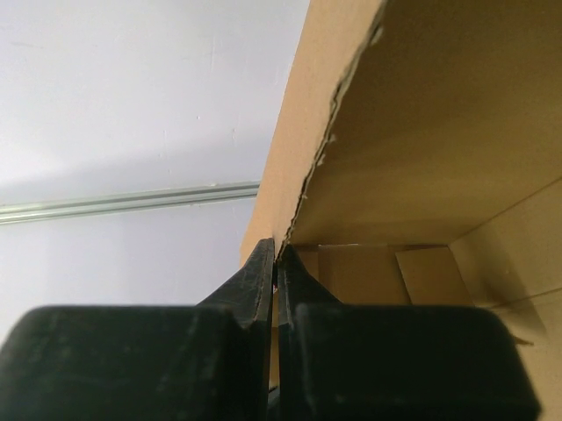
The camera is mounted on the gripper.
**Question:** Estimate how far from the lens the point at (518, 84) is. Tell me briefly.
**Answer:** About 13.9 cm from the camera.

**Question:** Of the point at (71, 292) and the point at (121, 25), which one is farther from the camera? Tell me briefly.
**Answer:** Probably the point at (71, 292).

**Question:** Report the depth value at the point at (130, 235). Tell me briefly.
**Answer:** Roughly 72.2 cm.

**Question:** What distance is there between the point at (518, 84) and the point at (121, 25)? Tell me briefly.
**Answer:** Approximately 42.2 cm.

